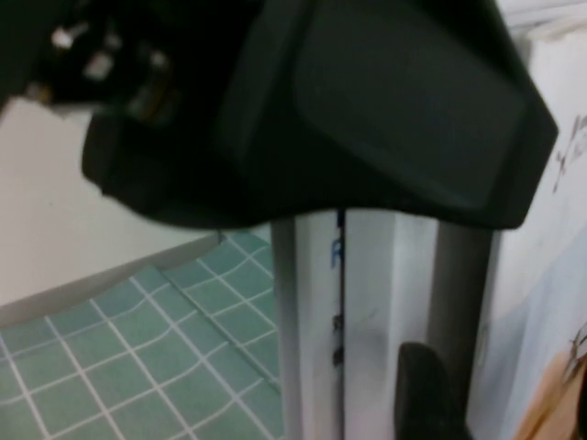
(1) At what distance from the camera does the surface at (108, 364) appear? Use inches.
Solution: 17.5 in
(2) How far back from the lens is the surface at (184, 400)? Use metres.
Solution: 0.422 m
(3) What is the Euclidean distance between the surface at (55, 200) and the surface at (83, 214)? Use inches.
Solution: 1.1 in
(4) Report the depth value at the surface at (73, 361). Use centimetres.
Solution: 44.6 cm
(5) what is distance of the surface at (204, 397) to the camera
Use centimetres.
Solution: 42.5 cm
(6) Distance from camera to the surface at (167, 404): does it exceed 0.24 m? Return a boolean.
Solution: True
